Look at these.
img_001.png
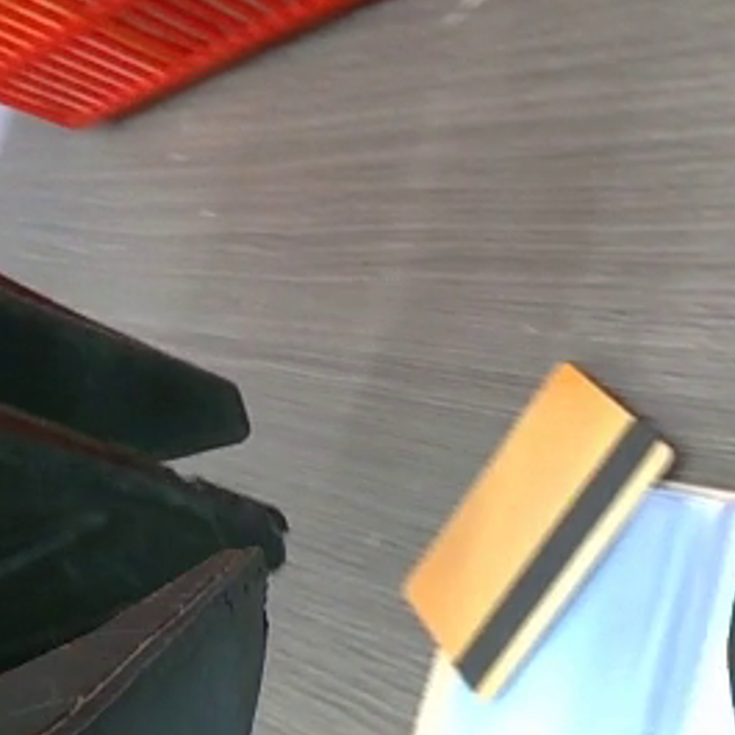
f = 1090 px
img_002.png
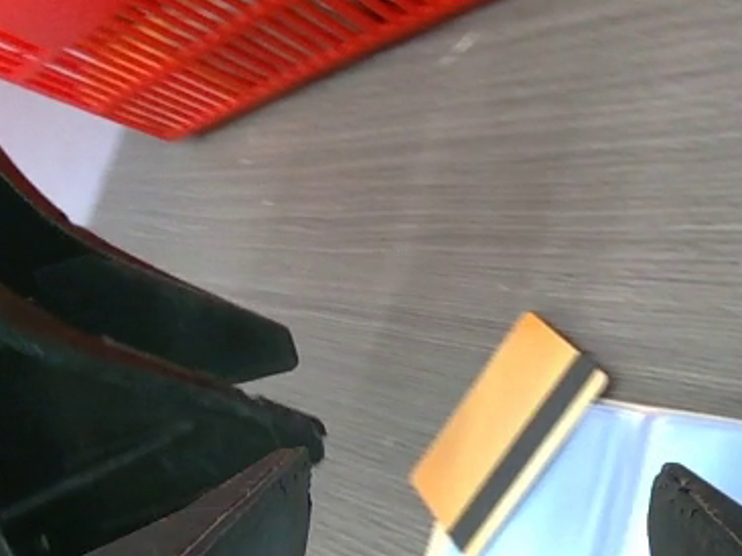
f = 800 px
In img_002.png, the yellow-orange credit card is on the right.
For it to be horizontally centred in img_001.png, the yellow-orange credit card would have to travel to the left.
